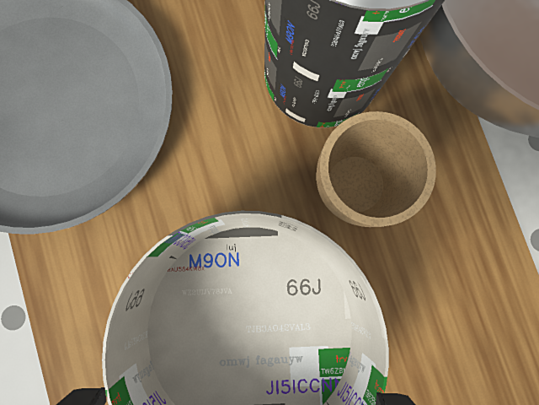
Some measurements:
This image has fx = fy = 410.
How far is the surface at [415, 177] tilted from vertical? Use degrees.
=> 4
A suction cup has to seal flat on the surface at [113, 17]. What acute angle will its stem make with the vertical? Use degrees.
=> 22
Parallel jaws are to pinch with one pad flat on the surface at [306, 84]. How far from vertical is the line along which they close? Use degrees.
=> 90
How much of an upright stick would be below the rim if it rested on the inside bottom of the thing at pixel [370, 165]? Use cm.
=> 4.4
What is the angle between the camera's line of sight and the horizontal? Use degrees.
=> 83
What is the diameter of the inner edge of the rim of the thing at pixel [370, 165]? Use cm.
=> 4.4
